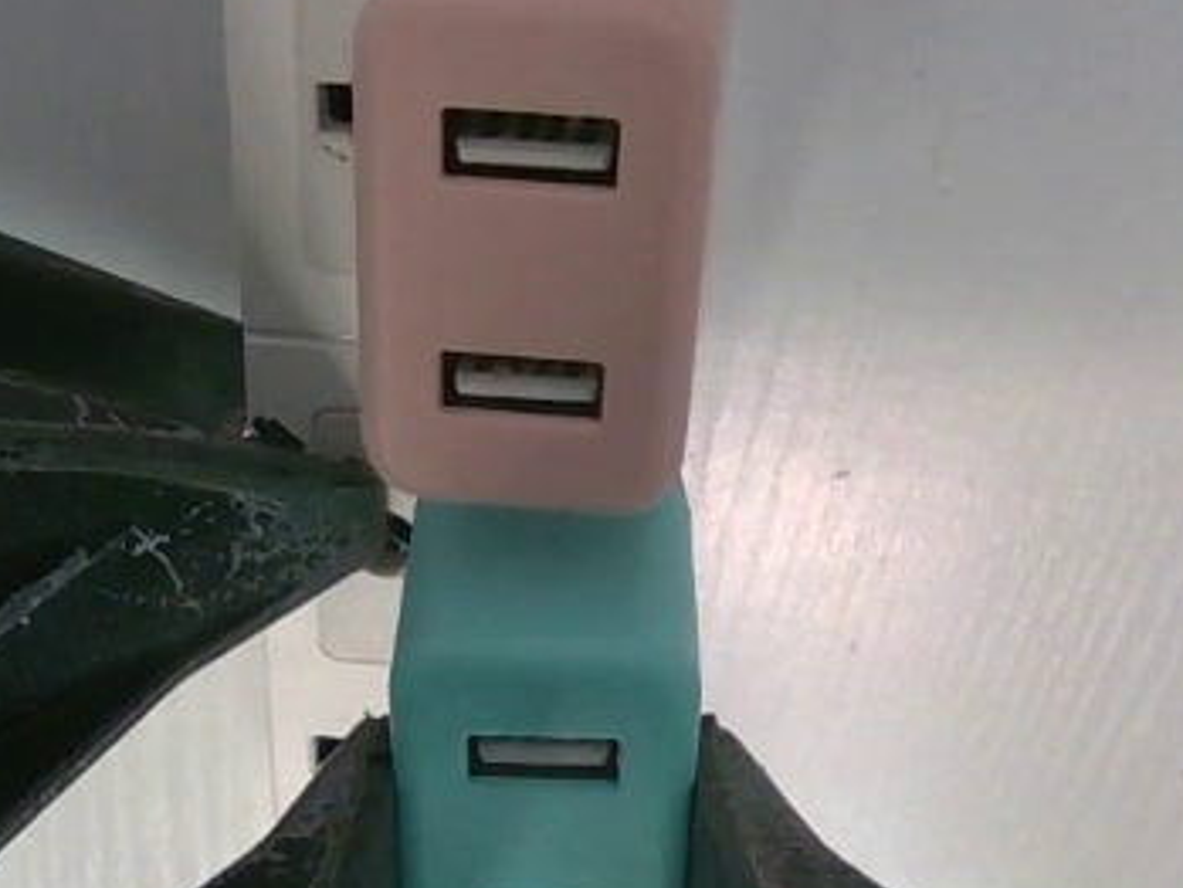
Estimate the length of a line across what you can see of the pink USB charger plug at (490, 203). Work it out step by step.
True span ≈ 2.5 cm
Edges: (359, 191), (707, 223)
Apparent span = sqrt((707 - 359)^2 + (223 - 191)^2) = 349 px
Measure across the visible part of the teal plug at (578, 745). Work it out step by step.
True span ≈ 2.5 cm
Edges: (394, 745), (696, 745)
Apparent span = 696 - 394 = 302 px
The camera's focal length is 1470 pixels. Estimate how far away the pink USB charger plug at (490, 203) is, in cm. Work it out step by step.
Depth = focal length * true span / apparent span = 1470 * 2.5 / 349 = 10.5 cm
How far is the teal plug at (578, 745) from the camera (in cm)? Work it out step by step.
Depth = focal length * true span / apparent span = 1470 * 2.5 / 302 = 12.2 cm
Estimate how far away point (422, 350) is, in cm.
11.0
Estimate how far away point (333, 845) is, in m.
0.107
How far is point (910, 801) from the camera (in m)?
0.221
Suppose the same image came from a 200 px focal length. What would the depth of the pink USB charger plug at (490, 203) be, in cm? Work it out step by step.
Depth = focal length * true span / apparent span = 200 * 2.5 / 349 = 1.4 cm
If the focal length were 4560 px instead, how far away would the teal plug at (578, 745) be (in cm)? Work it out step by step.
Depth = focal length * true span / apparent span = 4560 * 2.5 / 302 = 37.7 cm
